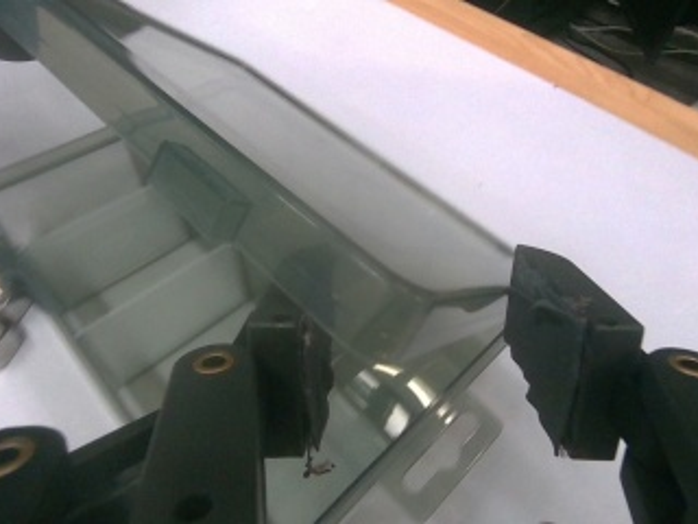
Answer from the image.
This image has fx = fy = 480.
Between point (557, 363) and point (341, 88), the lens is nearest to point (557, 363).
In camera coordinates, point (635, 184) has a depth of 11 in.
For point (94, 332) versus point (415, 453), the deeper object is point (94, 332).
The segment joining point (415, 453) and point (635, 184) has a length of 9 in.
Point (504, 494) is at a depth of 7 in.
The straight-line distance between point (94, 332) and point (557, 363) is 6 in.
